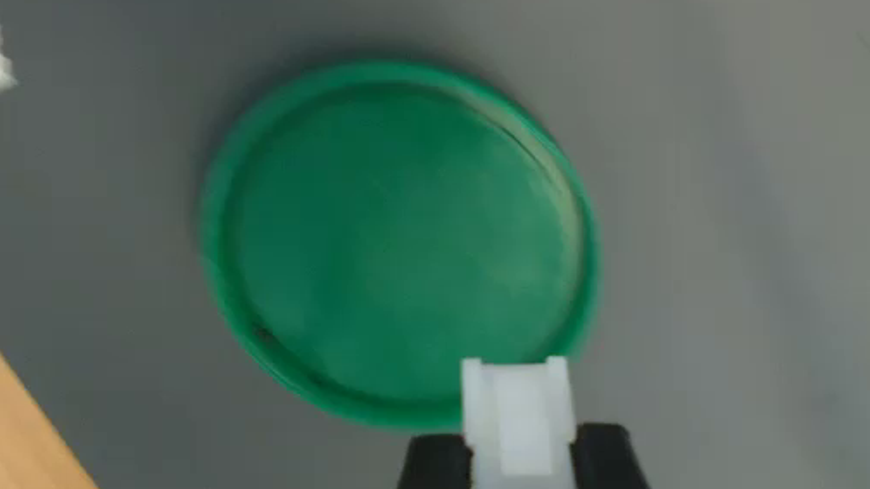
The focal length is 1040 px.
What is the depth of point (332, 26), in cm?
21.6
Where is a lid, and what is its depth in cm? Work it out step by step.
Location: (399, 223)
Edge pixels: (238, 334), (550, 140)
Span in the image = sqrt((550 - 238)**2 + (334 - 140)**2) = 367 px
True span ~ 8.5 cm
Depth = focal length * true span / span in the image = 1040 * 8.5 / 367 = 24.1 cm
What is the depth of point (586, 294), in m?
0.233
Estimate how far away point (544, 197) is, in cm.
22.5
